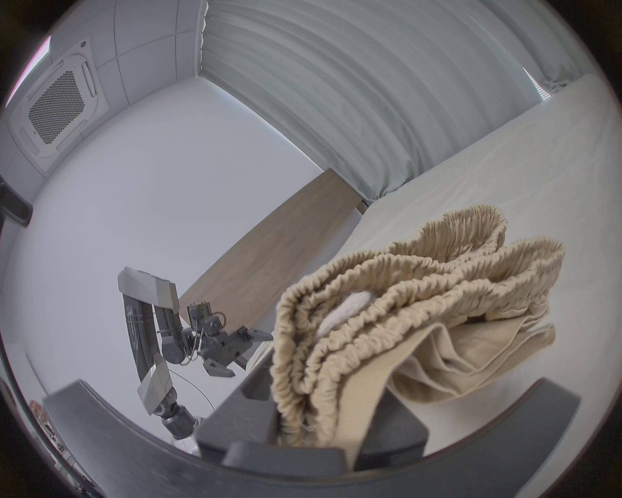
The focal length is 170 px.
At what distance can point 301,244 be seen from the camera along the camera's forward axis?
107.8 cm

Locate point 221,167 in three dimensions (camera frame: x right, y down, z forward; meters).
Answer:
(-0.648, -0.604, 1.066)

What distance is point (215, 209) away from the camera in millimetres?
988

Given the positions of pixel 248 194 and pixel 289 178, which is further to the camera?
pixel 289 178

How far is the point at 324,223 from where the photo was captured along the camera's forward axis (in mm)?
1180

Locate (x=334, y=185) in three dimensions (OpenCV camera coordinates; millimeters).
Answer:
(204, -521, 1314)

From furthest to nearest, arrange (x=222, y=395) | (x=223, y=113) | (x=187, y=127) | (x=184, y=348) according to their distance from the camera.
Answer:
(x=223, y=113) → (x=187, y=127) → (x=222, y=395) → (x=184, y=348)

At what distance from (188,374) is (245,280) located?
66.1cm

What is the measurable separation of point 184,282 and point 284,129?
1404 mm

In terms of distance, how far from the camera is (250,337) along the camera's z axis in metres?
0.32

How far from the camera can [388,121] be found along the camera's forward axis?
2.707 ft

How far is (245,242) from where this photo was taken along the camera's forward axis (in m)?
0.97

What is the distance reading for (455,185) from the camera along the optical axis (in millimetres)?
490

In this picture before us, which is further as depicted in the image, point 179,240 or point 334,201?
point 334,201

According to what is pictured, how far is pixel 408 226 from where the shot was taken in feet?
1.91

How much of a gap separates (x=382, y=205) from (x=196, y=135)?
1555mm

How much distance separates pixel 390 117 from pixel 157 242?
1624 mm

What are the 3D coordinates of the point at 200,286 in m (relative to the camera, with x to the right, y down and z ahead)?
(-0.604, 0.200, 0.811)

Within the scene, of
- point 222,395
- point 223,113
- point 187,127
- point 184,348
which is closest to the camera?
point 184,348

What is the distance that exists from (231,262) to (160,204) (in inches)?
25.53

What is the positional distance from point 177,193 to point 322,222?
3.367 feet

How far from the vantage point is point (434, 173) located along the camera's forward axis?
756 millimetres
